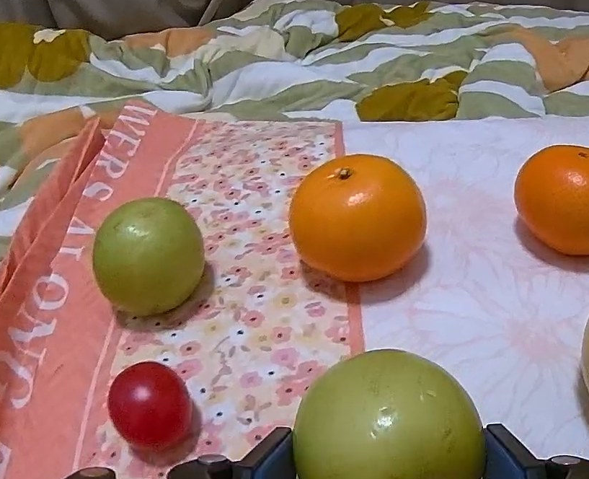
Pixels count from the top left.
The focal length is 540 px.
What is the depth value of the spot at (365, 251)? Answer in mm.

Somewhere near 213 mm.

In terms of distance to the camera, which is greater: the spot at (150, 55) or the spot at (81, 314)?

The spot at (150, 55) is further away.

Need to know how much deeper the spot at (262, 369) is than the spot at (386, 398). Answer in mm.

82 mm behind.

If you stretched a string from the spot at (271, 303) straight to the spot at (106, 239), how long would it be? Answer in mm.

Somewhere around 78 mm.

